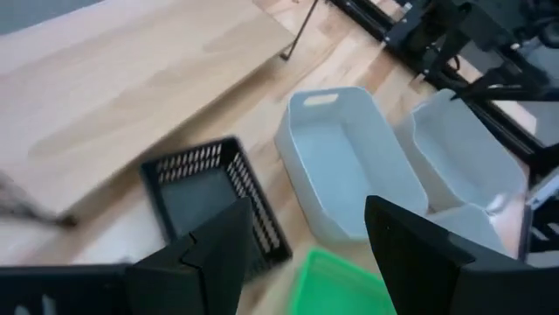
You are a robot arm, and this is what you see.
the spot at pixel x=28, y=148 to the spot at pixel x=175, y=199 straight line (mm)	145
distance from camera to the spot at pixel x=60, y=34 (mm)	329
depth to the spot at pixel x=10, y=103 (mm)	279
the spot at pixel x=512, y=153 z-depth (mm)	630
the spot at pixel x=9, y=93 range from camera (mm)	283
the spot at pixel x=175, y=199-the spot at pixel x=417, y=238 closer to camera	spot at pixel x=417, y=238
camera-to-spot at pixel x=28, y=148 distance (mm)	267
